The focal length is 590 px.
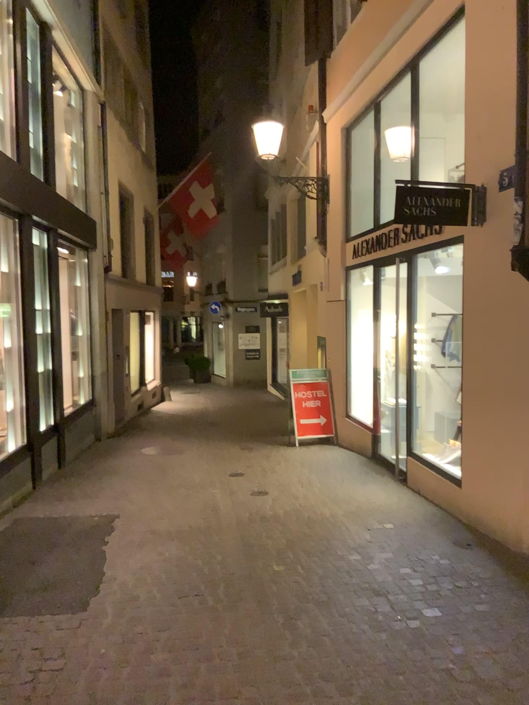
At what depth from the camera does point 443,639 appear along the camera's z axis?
120 inches

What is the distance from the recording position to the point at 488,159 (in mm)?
4453

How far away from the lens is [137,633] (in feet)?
10.4

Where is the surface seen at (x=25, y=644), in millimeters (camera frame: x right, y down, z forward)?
(-1246, 1565, 3059)

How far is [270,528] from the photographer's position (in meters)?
4.90

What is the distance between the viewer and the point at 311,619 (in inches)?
130

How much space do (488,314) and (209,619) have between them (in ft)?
9.94

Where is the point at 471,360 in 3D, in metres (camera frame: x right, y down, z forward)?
(1.69, 0.13, 4.76)

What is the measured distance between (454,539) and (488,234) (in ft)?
7.83

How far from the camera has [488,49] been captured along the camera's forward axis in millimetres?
4359

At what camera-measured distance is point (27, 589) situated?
12.2 ft

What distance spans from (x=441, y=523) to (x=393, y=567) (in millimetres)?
1131

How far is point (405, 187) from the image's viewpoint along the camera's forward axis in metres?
4.51

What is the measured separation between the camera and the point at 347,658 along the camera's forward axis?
2.89m

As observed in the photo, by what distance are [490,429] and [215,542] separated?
2341mm

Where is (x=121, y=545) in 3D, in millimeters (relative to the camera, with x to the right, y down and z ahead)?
(-1095, 1545, 4512)
